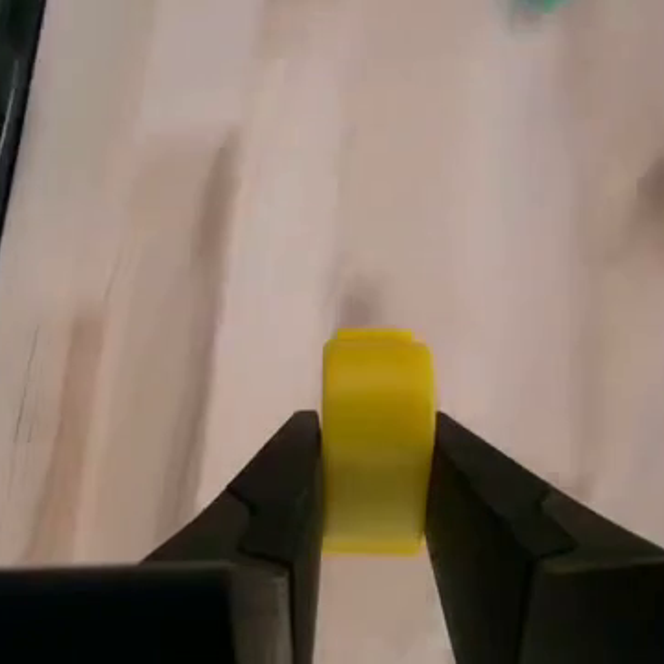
how long is the small yellow block actually, not in the image
[mm] Format: JSON
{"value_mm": 37}
Report the depth value at the small yellow block. [mm] Format: JSON
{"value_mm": 92}
For a two-finger grasp, how wide is the small yellow block? [mm] Format: JSON
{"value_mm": 17}
